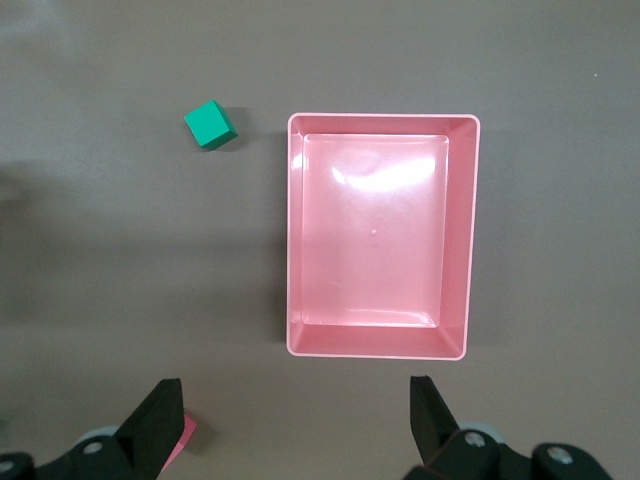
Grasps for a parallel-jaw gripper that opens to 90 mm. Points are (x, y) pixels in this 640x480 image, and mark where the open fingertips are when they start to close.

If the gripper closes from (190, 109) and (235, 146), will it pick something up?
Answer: Yes

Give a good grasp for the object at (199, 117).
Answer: [[193, 148], [234, 104]]

